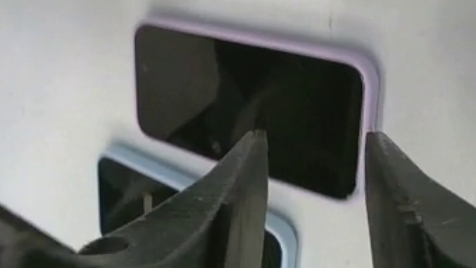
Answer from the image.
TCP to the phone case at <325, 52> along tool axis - 9.2 cm
